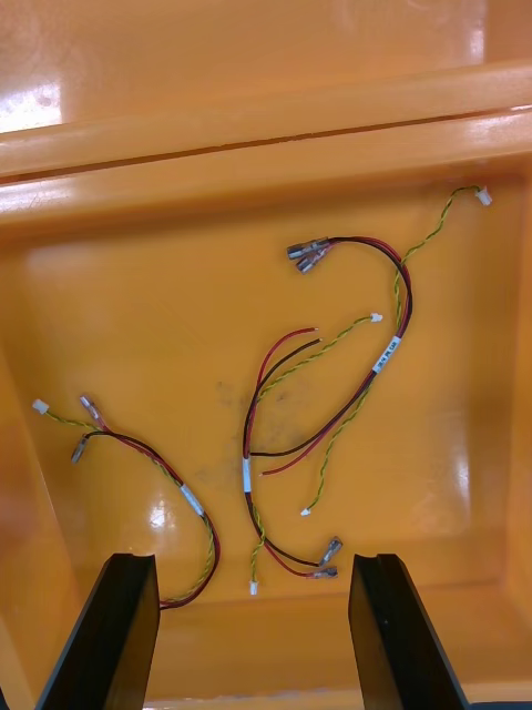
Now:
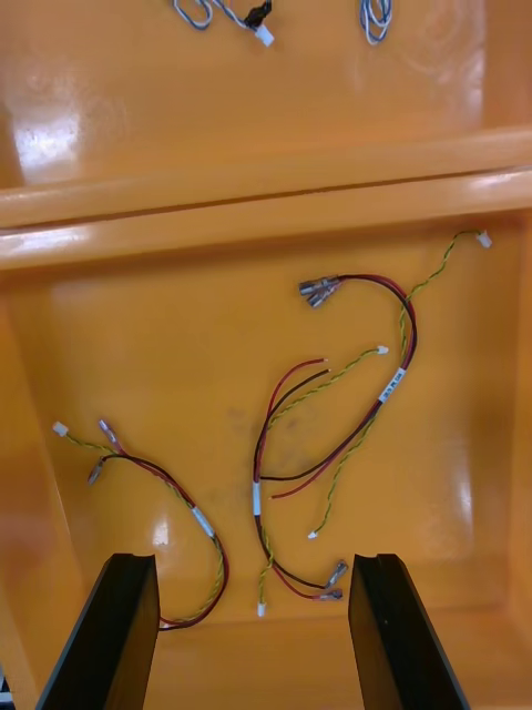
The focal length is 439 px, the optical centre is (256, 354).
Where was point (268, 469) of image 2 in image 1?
[258, 445]
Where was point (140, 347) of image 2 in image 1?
[121, 318]
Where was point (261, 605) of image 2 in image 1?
[253, 583]
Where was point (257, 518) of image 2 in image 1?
[248, 495]
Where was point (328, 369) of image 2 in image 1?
[319, 339]
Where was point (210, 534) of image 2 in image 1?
[199, 512]
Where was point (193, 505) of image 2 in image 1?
[181, 483]
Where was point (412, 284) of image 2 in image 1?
[407, 246]
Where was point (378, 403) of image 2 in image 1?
[372, 373]
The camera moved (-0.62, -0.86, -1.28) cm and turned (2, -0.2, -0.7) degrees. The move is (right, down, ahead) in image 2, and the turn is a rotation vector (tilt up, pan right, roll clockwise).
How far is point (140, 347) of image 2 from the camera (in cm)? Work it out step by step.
Match in image 1: (121, 318)
Lens distortion: small
With the camera's turn undone = (121, 318) rotated by (-2, 0.2, 0.7) degrees = (123, 332)
Disparity in x = 123 - 140 = -17 px
Pixels from centre = 123 - 256 = -133 px
Depth = (focal length × move right - pixels from centre × move ahead) / disparity = (439 × (-0.62) - (-133) × (-1.28)) / (-17) = (-272.18 - 170.24) / (-17) = -442.42 / (-17) = 26.0 cm
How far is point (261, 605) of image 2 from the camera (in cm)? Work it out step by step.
Match in image 1: (253, 583)
Lens distortion: small
With the camera's turn undone = (253, 583) rotated by (-2, 0.2, 0.7) degrees = (252, 603)
Disparity in x = 252 - 261 = -9 px, too small to triangulate
Depth by eye ≈ 30.9 cm
